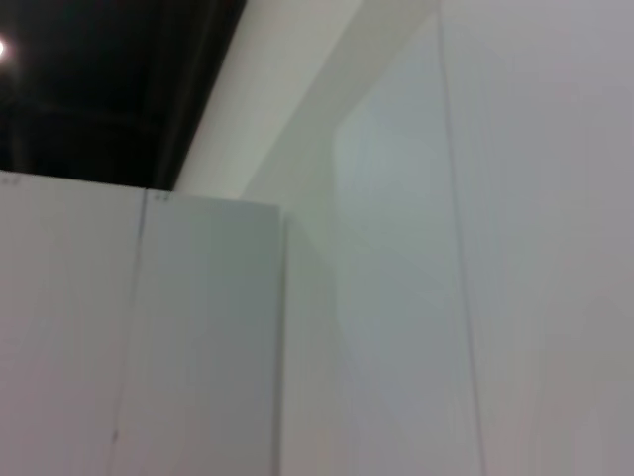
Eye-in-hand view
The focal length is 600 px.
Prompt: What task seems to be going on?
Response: No clear task; only walls and ceiling are in view

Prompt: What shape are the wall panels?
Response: Flat and rectangular

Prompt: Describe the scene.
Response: The camera looks up at plain, pale wall panels with thin vertical seams between them. A dark area, likely the ceiling, shows at the upper left, with a bright light at its edge. The image is somewhat blurry.

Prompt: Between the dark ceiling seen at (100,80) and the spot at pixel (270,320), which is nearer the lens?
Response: the spot at pixel (270,320)

